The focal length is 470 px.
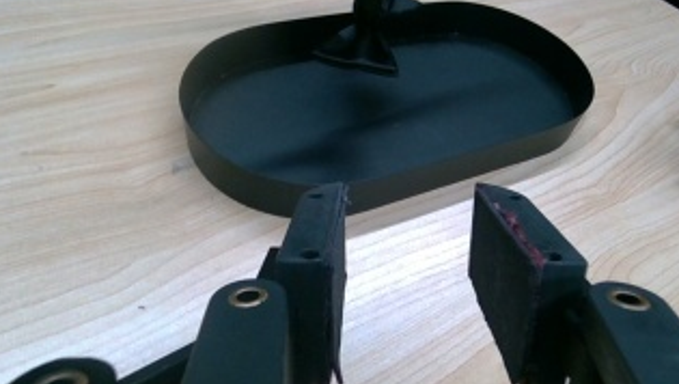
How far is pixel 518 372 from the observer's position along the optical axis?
0.078m

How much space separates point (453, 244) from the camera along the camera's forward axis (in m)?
0.262

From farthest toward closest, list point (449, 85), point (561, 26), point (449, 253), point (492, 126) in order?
point (561, 26), point (449, 85), point (492, 126), point (449, 253)

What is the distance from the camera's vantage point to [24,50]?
32.8cm

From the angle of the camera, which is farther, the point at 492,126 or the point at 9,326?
the point at 492,126

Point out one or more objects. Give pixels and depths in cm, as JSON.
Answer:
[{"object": "tray", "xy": [425, 100], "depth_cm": 34.1}]

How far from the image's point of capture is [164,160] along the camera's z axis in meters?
0.278

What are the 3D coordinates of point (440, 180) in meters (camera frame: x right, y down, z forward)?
(0.062, -0.007, 0.280)

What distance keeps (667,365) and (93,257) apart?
0.784 feet

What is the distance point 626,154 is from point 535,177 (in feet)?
0.289

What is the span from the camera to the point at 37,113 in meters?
0.291

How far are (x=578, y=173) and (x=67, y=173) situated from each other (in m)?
0.317

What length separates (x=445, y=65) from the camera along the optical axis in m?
0.374

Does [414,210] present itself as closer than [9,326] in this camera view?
No

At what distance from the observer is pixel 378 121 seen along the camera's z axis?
1.048 ft

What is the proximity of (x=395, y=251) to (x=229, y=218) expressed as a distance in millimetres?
92

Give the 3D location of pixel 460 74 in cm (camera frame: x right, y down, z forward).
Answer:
(9.7, -9.4, 36.9)

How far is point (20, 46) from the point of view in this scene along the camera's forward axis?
0.331 meters
